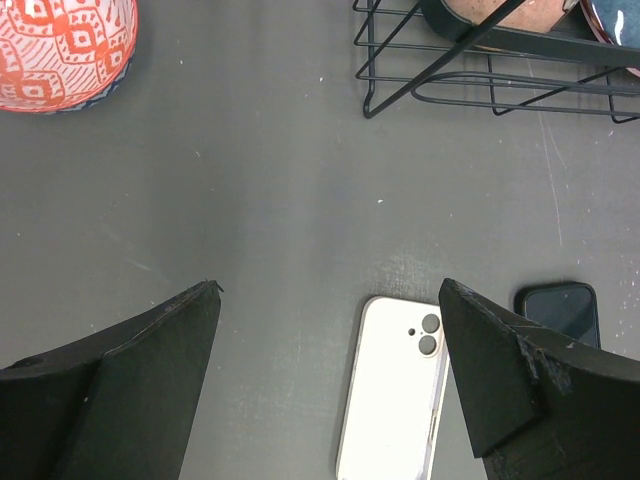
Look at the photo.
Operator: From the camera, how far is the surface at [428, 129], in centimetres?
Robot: Roughly 32.6 cm from the viewpoint.
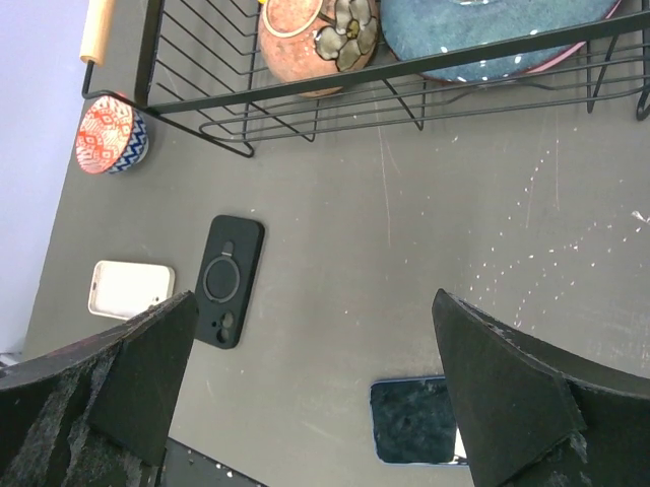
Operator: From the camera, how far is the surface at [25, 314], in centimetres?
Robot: Roughly 67.2 cm from the viewpoint.
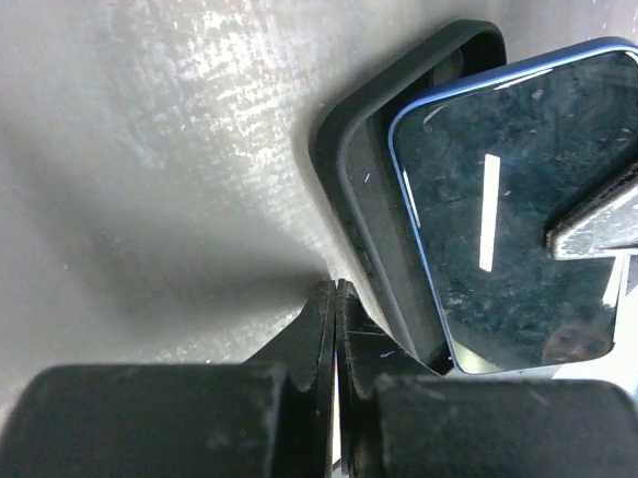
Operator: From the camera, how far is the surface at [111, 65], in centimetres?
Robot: Roughly 8.8 cm from the viewpoint.
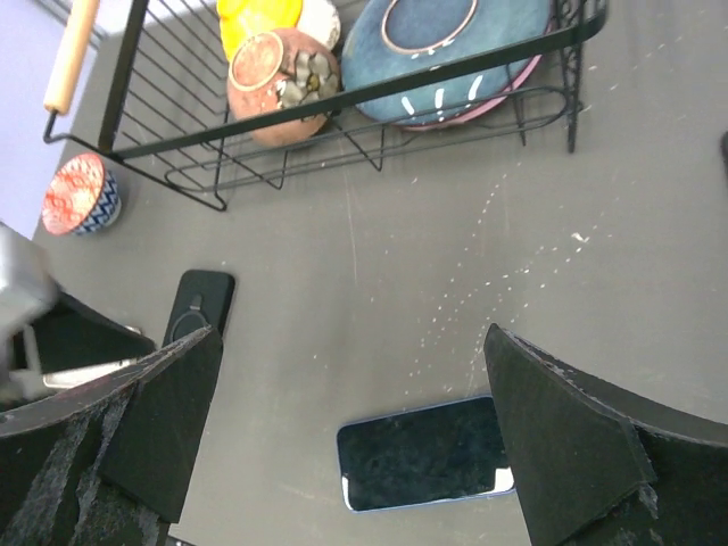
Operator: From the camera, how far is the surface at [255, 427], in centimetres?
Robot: Roughly 43.4 cm from the viewpoint.
